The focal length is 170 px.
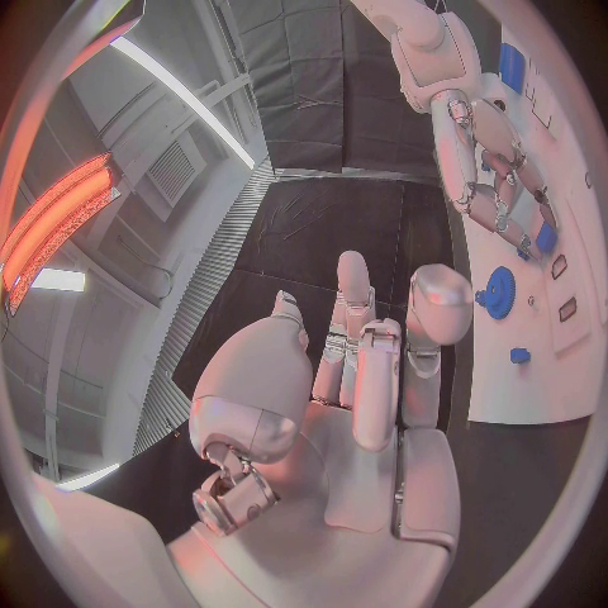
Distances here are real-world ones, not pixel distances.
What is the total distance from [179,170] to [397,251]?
2.237m

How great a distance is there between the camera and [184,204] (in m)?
1.613

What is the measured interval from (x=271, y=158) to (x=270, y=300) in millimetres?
973

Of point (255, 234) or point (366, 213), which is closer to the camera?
point (366, 213)

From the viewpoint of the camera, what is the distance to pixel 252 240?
1.164 m

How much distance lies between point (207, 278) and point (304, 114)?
1.171 meters

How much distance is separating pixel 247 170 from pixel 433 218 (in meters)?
1.838

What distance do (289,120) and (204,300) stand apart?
1.180 m

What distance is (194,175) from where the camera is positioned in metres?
1.606

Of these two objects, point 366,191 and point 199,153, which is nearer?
point 366,191

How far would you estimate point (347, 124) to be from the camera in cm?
87.1

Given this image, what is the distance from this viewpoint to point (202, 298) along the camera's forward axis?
1149mm

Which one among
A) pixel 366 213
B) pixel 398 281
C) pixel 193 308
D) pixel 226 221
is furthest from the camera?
pixel 226 221

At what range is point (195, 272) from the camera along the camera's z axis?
4.232 feet

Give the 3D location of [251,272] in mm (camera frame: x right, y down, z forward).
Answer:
(-356, -164, 1056)

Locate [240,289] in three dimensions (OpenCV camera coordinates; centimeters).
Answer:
(-42.3, -7.9, 103.1)

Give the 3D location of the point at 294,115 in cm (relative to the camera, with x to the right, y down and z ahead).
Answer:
(-8.4, -99.9, 87.6)

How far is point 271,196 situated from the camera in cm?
128.2

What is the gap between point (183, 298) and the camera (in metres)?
1.231

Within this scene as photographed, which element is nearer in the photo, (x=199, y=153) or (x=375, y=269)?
(x=375, y=269)

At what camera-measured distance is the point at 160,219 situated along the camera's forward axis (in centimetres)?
139.9

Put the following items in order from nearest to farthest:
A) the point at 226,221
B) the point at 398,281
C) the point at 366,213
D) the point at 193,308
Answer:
the point at 398,281 → the point at 366,213 → the point at 193,308 → the point at 226,221

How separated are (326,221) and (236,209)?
2.975ft
